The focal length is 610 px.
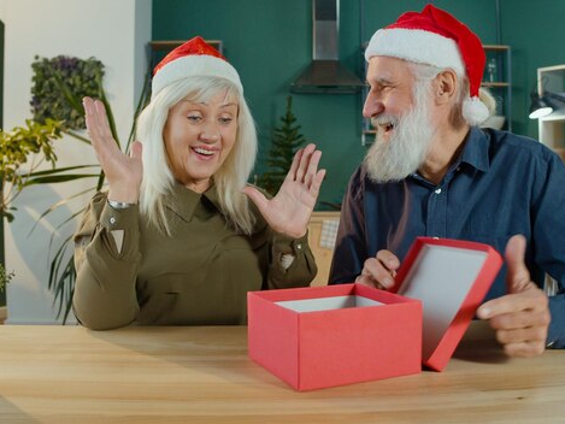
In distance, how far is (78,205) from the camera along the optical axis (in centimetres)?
484

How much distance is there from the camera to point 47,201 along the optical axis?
191 inches

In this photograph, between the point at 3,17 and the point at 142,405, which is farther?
the point at 3,17

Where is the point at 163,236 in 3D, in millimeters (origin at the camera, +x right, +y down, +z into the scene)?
(-330, 69, 1718)

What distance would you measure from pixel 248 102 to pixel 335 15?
1164 mm

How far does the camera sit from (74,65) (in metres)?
4.79

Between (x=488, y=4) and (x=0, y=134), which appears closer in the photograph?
(x=0, y=134)

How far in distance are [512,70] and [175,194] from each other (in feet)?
16.7

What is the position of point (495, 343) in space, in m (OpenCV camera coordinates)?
(0.38, 0.24, 1.08)

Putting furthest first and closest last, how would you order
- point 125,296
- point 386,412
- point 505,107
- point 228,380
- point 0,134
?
point 505,107, point 0,134, point 125,296, point 228,380, point 386,412

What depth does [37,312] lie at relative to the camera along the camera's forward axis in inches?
190

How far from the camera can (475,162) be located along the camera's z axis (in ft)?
5.10

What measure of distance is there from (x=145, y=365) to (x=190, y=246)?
2.54 ft

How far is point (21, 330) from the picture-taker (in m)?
1.23

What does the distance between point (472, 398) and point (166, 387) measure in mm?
417

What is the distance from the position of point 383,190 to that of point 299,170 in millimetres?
288

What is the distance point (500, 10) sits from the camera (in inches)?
237

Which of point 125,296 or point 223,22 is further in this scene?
point 223,22

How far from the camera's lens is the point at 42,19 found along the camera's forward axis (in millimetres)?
4842

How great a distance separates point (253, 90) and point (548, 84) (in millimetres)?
2740

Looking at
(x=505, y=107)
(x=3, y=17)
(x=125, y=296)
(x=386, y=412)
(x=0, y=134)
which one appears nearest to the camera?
(x=386, y=412)

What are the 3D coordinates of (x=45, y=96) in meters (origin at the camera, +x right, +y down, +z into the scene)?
(-1.82, -0.88, 4.80)

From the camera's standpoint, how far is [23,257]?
4869 mm
